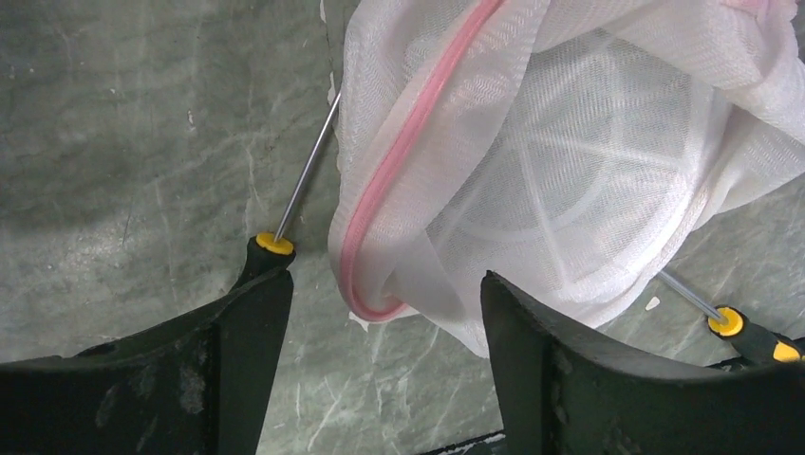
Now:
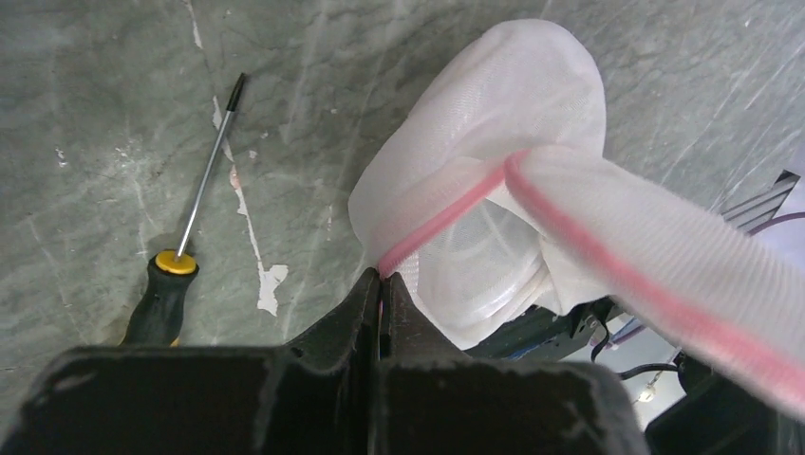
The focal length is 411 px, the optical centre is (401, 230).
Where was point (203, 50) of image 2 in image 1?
[326, 24]
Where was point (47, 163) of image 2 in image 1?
[179, 126]
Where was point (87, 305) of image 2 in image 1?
[189, 282]
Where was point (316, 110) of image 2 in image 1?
hidden
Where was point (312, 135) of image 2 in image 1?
hidden
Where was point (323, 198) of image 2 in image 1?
hidden
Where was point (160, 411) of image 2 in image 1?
on the gripper
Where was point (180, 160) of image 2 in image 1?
[293, 136]
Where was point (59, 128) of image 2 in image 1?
[193, 92]
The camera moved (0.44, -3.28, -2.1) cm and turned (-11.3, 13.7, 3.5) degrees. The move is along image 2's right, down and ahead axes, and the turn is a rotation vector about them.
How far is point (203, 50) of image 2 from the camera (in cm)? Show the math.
Match in image 1: (326, 24)
Lens distortion: small
Without the rotation = (326, 24) rotated by (11.3, -13.7, -3.5) degrees = (179, -106)
Disparity in y = -106 - 50 = -156 px
Pixels from centre = -106 - 230 = -336 px
Depth = (focal length · move down - pixels from centre · move ahead) / disparity = (411 · (-3.28) - (-336) · (-2.1)) / (-156) = (-1348.08 - 705.6) / (-156) = -2053.68 / (-156) = 13.2 cm
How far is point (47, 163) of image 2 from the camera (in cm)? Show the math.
Match in image 1: (179, 126)
Lens distortion: small
Without the rotation = (179, 126) rotated by (11.3, -13.7, -3.5) degrees = (-8, 24)
Disparity in y = 24 - 163 = -139 px
Pixels from centre = 24 - 230 = -206 px
Depth = (focal length · move down - pixels from centre · move ahead) / disparity = (411 · (-3.28) - (-206) · (-2.1)) / (-139) = (-1348.08 - 432.6) / (-139) = -1780.68 / (-139) = 12.8 cm
